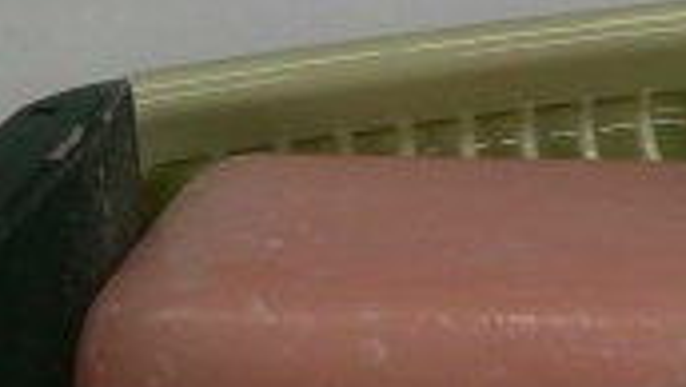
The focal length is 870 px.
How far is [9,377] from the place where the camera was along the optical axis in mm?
71

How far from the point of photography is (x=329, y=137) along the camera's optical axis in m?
0.137

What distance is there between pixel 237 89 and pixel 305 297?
61mm

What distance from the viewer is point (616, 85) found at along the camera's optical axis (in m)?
0.134

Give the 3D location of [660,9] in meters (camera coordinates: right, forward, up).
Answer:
(0.049, 0.129, 0.028)

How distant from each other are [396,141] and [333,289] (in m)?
0.068

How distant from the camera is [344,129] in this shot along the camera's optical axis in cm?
13.5

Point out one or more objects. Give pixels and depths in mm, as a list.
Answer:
- soap bar (508, 349): 70 mm
- soap dish (668, 53): 130 mm

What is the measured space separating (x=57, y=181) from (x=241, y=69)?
0.055 m

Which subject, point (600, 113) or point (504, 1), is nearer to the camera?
point (600, 113)

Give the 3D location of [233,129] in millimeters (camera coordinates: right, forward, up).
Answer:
(-17, 132, 10)

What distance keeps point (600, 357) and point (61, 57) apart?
129mm

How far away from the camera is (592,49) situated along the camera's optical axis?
12.9 cm

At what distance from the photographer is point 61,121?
0.086 m

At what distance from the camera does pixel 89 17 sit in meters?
0.170

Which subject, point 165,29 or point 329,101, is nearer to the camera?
point 329,101

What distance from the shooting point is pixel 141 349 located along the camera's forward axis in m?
0.073

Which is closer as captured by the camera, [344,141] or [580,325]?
[580,325]
